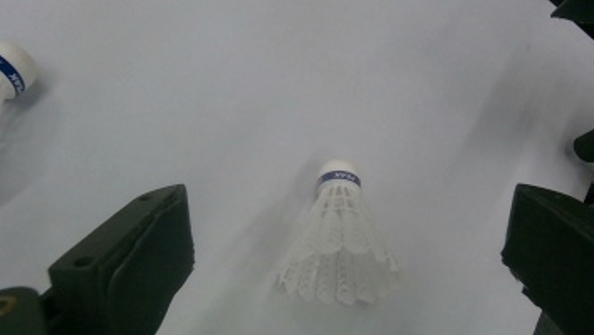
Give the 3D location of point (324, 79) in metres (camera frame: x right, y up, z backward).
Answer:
(0.020, 0.062, -0.260)

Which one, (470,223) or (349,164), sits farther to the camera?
(470,223)

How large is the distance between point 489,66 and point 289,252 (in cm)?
24.0

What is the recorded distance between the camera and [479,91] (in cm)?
29.5

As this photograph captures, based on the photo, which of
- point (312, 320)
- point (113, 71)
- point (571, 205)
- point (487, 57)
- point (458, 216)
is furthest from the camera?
point (487, 57)

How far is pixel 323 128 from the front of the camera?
0.245 metres

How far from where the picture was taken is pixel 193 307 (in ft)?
0.612

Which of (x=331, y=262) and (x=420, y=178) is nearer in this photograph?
(x=331, y=262)

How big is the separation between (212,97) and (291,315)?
0.139m

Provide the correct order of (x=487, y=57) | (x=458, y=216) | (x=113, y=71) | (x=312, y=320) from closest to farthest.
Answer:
1. (x=312, y=320)
2. (x=113, y=71)
3. (x=458, y=216)
4. (x=487, y=57)

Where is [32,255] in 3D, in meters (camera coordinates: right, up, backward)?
(-0.126, -0.042, -0.177)

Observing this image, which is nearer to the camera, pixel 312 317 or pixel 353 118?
pixel 312 317

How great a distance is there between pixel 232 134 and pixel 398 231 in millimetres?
122

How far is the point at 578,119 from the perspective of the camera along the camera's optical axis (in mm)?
314

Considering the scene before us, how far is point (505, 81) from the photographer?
1.009 ft

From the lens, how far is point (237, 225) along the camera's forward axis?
207 millimetres

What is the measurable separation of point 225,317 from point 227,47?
0.170 meters

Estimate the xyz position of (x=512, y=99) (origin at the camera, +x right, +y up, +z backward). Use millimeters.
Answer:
(183, 58, -301)

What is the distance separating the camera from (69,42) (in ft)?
0.726

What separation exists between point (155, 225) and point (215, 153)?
0.498 feet

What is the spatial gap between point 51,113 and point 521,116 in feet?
1.099

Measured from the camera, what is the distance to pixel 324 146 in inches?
9.46

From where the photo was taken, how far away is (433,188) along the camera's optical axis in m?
0.250
